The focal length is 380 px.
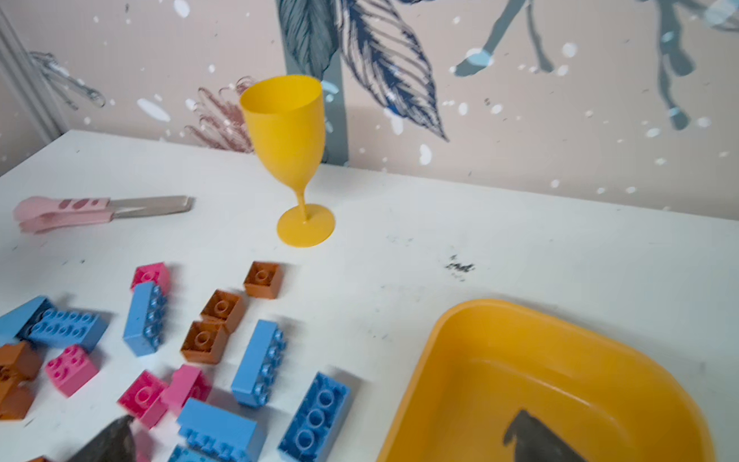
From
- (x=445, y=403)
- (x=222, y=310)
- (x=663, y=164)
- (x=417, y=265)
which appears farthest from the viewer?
(x=663, y=164)

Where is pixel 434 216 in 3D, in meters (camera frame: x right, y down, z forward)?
(0.077, -0.018, 0.482)

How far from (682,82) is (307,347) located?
44.1 centimetres

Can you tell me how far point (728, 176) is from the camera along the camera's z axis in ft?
1.477

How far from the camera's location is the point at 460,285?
0.409 metres

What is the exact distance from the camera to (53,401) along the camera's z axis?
1.079 feet

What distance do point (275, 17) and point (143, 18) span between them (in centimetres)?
22.5

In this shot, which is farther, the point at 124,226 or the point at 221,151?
the point at 221,151

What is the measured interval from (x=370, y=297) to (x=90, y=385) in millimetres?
284

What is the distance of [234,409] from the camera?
32.4 cm

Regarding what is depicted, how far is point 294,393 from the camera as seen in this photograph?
333mm

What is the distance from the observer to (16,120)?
654 mm

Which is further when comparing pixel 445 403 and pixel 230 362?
pixel 230 362

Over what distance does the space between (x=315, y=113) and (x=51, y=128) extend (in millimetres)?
703

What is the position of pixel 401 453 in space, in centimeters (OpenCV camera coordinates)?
(2.0, 13.7, 26.0)

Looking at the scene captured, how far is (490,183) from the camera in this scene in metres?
0.535

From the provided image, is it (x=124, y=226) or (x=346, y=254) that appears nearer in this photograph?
(x=346, y=254)

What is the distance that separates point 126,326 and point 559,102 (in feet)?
1.675

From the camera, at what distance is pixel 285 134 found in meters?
0.354

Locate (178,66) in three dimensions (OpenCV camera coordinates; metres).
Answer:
(-0.303, -0.243, 0.563)

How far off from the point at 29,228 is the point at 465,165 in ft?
1.987

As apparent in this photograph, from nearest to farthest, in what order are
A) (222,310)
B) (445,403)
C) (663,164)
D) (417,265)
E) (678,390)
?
1. (678,390)
2. (445,403)
3. (222,310)
4. (417,265)
5. (663,164)

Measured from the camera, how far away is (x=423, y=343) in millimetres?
364
